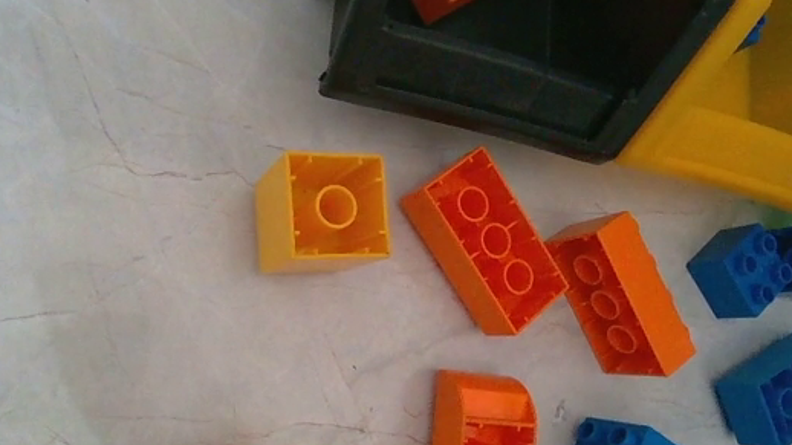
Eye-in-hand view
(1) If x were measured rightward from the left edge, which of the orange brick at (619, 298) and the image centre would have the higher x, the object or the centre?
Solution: the object
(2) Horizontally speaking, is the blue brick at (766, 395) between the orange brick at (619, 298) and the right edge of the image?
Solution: yes
